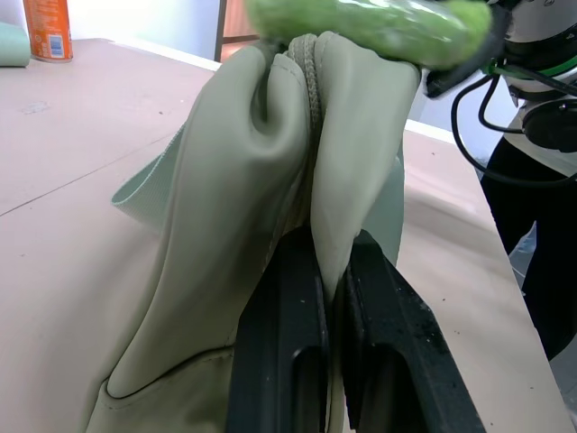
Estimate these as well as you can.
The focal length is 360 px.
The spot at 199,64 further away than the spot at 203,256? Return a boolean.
True
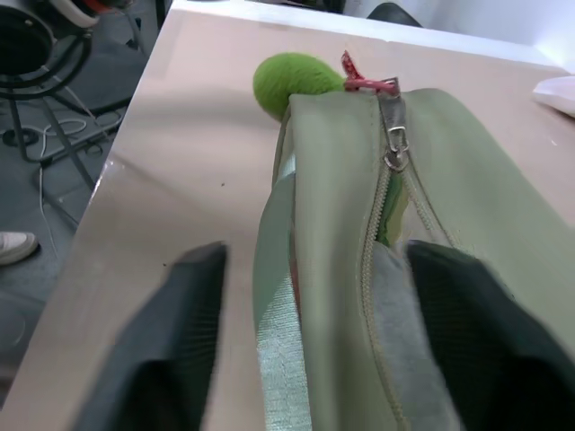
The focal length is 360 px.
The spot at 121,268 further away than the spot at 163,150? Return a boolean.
False
